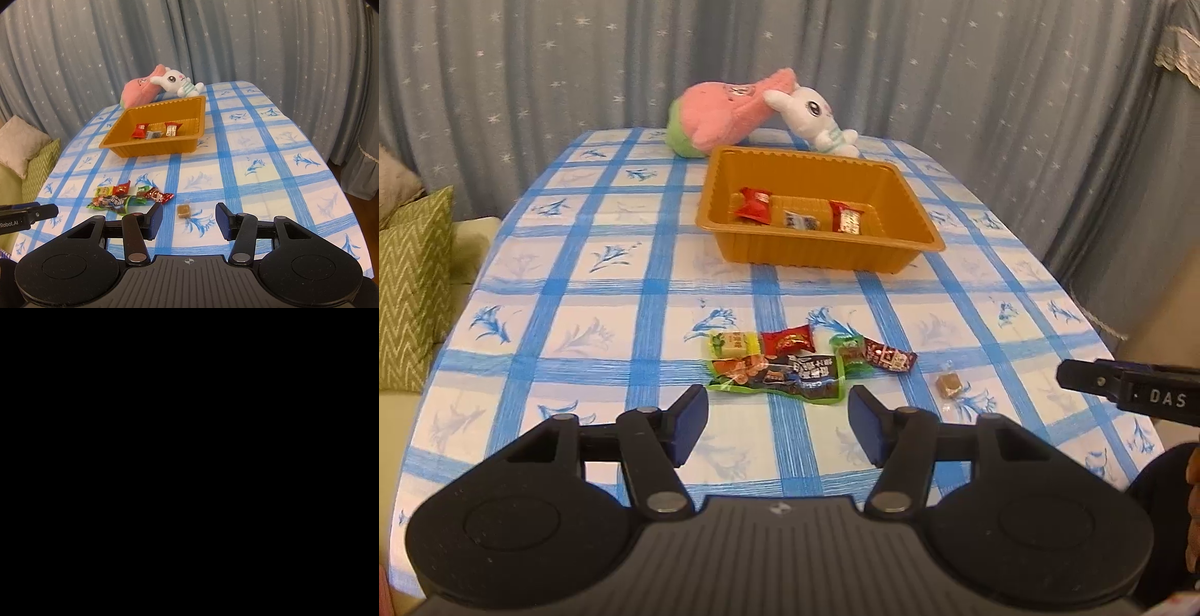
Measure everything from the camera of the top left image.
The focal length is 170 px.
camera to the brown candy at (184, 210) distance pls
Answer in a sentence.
From the viewpoint of this photo, the brown candy at (184, 210) is 296 millimeters away.
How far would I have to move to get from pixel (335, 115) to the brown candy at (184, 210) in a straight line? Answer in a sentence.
In the real scene, pixel (335, 115) and the brown candy at (184, 210) are separated by 1176 millimeters, point to point.
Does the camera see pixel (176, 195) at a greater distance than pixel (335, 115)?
no
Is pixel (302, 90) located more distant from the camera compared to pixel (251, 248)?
yes
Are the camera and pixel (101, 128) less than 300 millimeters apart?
no
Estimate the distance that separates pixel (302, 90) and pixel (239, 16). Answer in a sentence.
A string stretched from pixel (302, 90) to pixel (239, 16) would measure 599 millimeters.
